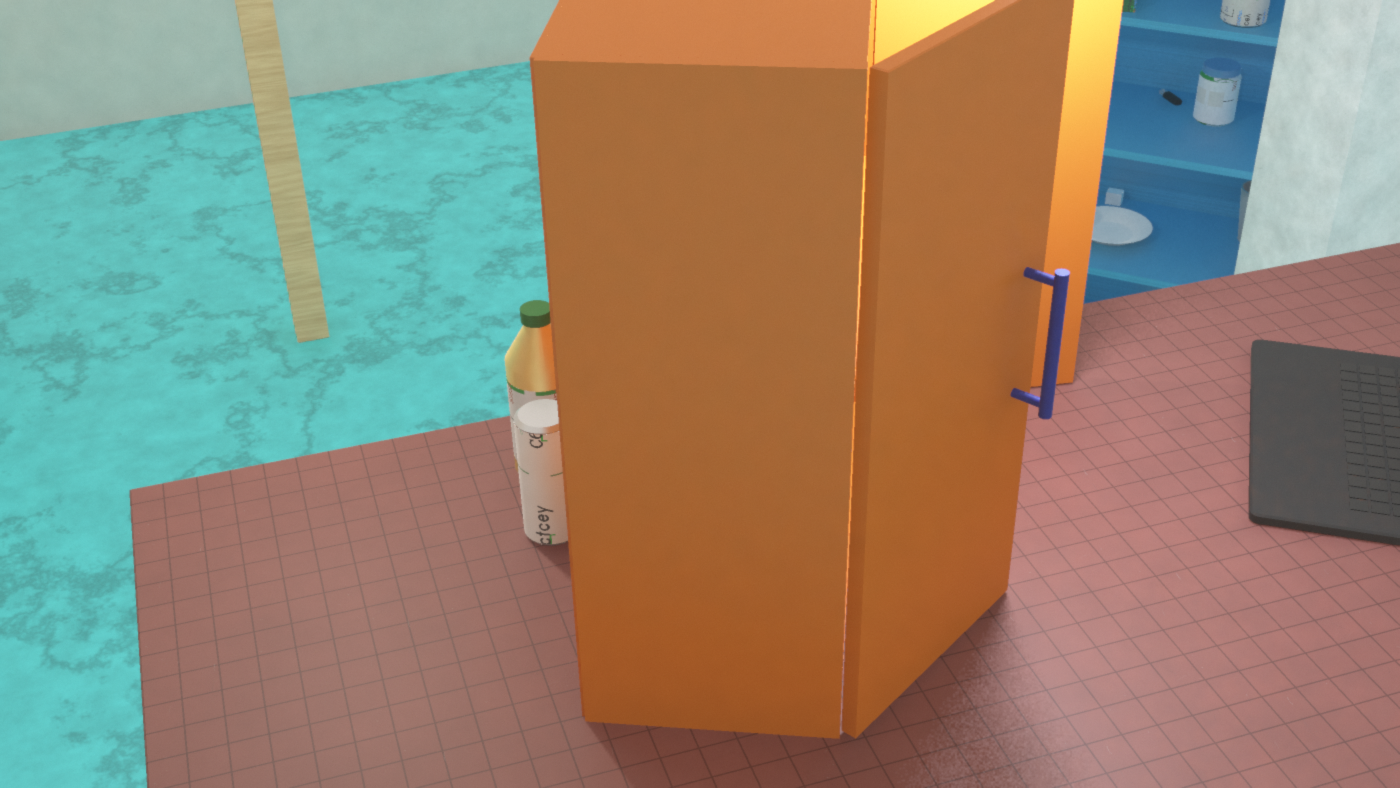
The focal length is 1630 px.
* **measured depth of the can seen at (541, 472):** 146 centimetres
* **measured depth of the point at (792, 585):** 122 centimetres
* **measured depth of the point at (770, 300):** 108 centimetres
